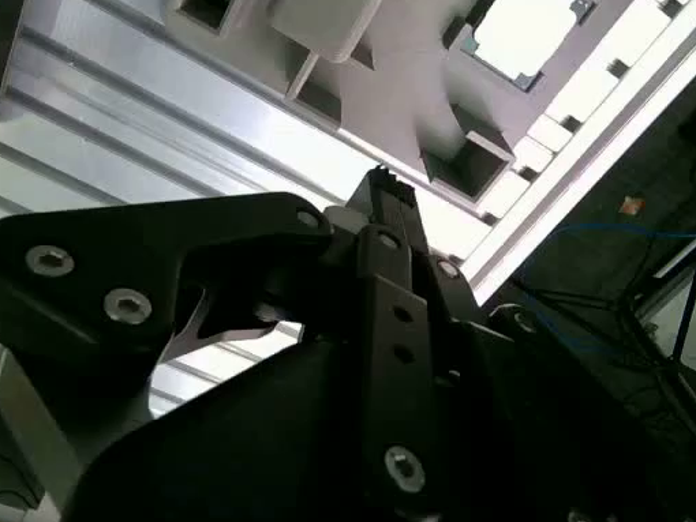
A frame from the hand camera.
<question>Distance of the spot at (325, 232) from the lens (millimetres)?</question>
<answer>About 116 mm.</answer>
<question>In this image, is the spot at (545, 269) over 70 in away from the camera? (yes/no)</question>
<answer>No.</answer>
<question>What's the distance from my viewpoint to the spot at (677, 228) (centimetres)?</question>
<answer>About 133 cm.</answer>
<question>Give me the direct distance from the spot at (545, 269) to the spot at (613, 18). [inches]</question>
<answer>About 46 in.</answer>
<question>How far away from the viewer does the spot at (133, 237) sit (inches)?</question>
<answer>About 3 in.</answer>
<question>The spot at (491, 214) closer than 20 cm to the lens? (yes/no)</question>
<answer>No.</answer>
